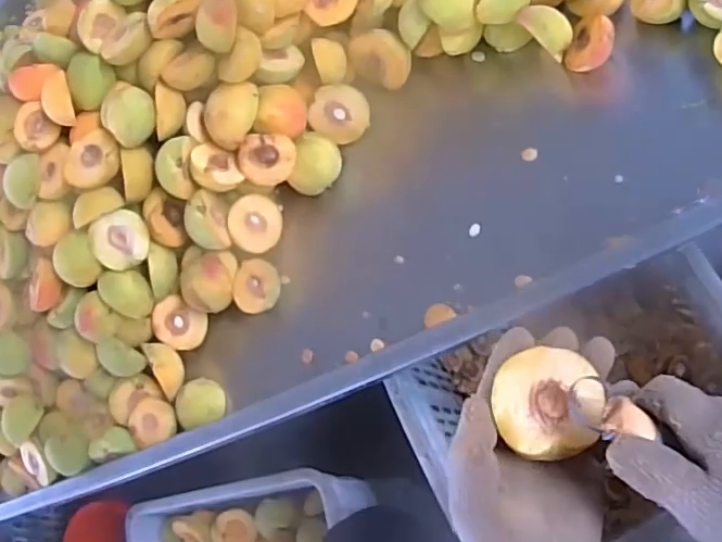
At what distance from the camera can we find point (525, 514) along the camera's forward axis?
0.355m

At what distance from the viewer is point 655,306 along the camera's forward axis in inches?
32.69

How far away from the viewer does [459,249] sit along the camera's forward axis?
0.612 m

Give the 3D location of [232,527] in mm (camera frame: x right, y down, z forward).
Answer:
(-179, 337, 834)

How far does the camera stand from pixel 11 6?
4.267 feet

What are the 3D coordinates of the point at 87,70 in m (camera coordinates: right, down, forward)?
(-0.307, -0.212, 0.670)

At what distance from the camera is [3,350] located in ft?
2.338

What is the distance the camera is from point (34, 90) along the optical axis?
68.0 centimetres

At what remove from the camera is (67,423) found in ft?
2.409

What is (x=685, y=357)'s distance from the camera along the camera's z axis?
29.74 inches

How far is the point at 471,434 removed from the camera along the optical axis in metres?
0.367
